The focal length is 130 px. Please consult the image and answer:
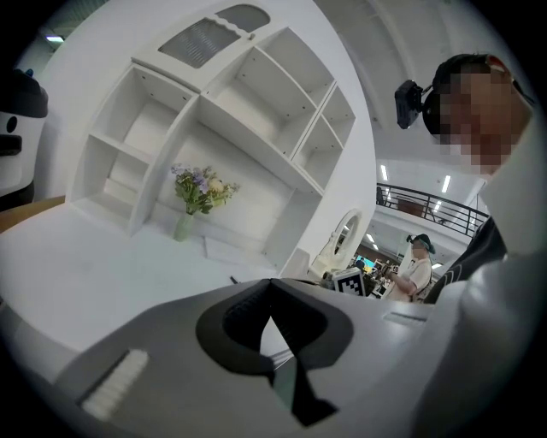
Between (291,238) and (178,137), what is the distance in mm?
712

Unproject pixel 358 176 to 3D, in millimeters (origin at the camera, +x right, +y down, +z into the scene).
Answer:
(1055, -480, 1347)

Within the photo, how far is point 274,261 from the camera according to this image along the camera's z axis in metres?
0.759

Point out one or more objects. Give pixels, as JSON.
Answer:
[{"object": "person", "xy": [416, 267]}]

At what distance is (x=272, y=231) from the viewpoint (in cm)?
87.0

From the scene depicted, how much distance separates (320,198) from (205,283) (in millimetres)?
662

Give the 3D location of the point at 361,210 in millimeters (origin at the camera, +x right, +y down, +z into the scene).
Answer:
(1352, -82, 1688)

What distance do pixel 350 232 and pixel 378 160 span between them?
522.0 cm

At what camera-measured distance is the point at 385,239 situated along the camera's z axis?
502.8 centimetres

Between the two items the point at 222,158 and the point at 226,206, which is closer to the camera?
the point at 222,158

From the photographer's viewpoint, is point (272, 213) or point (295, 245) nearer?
point (295, 245)

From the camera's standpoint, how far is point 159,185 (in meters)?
0.434

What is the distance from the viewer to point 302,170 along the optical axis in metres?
0.552

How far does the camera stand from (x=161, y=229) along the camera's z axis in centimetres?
46.0

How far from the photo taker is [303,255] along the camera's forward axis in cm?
112.5

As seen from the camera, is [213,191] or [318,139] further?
[318,139]

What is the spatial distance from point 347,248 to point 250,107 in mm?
1936

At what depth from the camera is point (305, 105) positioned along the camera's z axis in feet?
1.644
